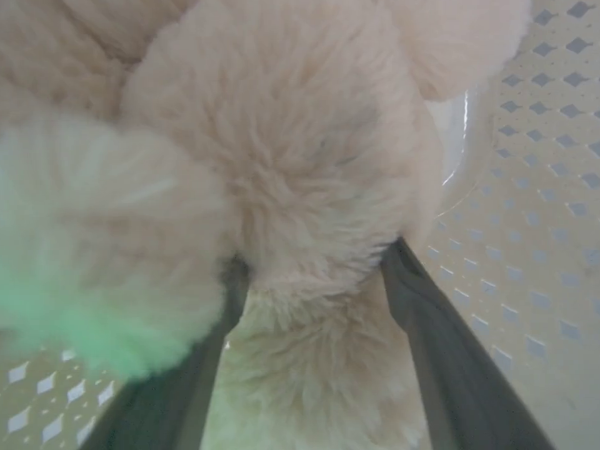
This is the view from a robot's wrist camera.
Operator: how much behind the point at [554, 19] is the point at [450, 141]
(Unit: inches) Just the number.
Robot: 2.3
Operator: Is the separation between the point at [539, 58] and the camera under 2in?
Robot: Nope
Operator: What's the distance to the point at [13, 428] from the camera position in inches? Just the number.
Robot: 4.3
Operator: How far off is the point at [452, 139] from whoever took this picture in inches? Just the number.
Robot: 6.7
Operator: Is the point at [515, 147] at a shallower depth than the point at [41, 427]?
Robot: Nope
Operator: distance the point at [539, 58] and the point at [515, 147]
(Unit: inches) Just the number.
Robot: 1.6
